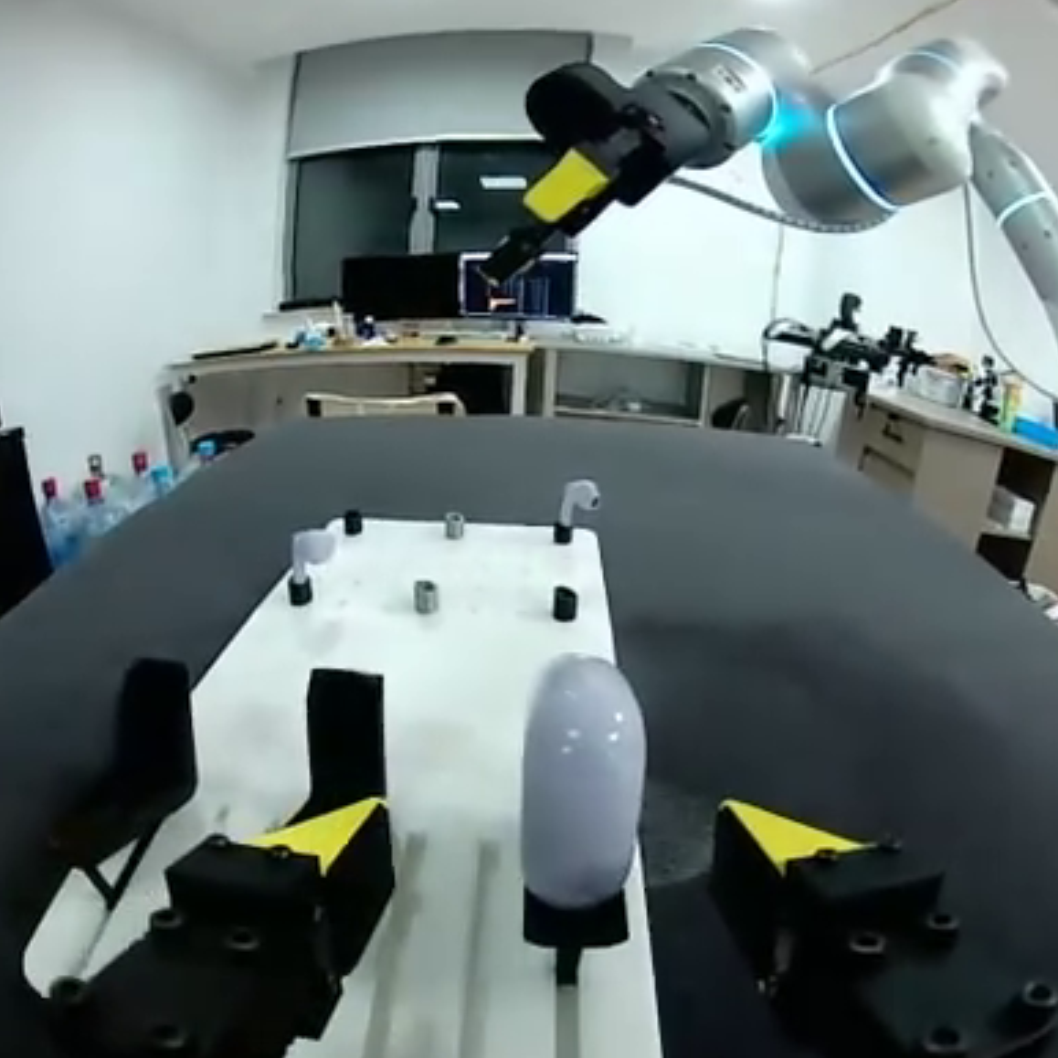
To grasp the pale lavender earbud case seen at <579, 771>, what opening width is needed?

2.2 centimetres.

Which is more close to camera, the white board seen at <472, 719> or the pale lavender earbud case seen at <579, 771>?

The pale lavender earbud case.

